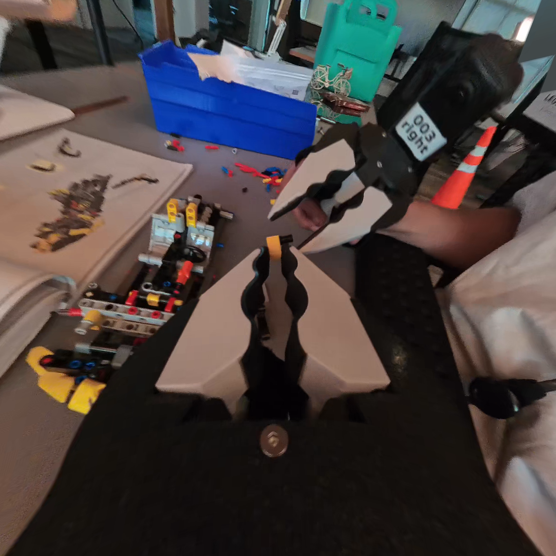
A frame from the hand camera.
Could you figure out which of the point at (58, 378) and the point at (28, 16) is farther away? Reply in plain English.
It would be the point at (28, 16).
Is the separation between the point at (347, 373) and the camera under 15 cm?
yes
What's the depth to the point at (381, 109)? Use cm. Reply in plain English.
It's roughly 119.1 cm from the lens.
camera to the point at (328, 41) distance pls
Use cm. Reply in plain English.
Maybe 98.9 cm.
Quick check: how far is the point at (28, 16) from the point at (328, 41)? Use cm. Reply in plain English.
About 111.4 cm, straight-line.
